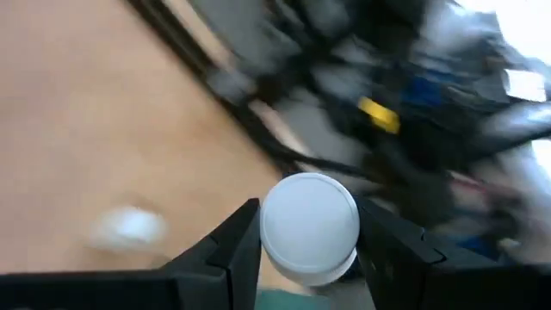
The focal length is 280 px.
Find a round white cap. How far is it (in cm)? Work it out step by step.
Position in the image: (308, 211)
Edge pixels: (309, 173), (309, 285)
Apparent size = 285 - 173 = 112 px
Real size ≈ 3.9 cm
Depth = focal length * real size / apparent size = 280 * 3.9 / 112 = 9.8 cm
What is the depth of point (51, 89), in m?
0.355
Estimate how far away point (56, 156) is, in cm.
33.3
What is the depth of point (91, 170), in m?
0.359
